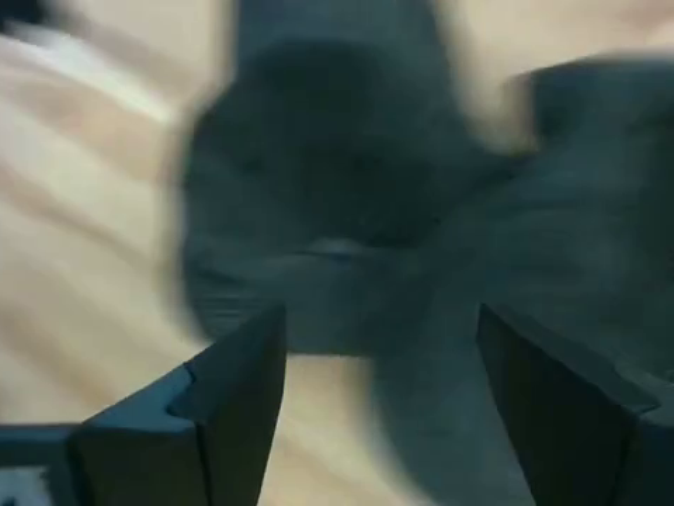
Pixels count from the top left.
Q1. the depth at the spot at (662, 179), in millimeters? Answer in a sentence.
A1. Relative to the camera, the spot at (662, 179) sits at a depth of 230 mm.

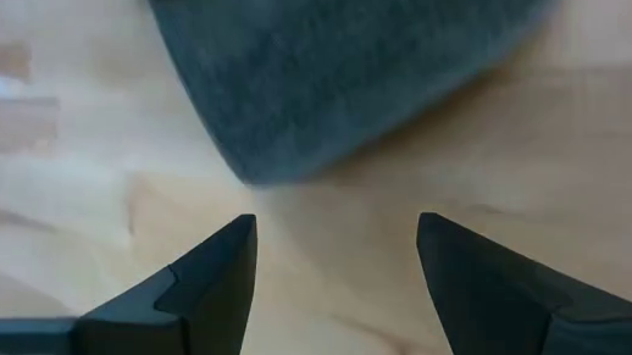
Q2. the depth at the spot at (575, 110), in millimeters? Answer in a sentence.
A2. Relative to the camera, the spot at (575, 110) sits at a depth of 111 mm.

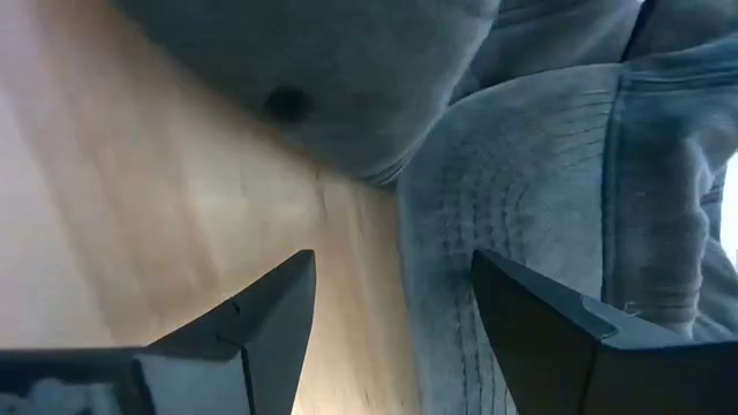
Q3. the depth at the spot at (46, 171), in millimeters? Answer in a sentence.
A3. Relative to the camera, the spot at (46, 171) sits at a depth of 83 mm.

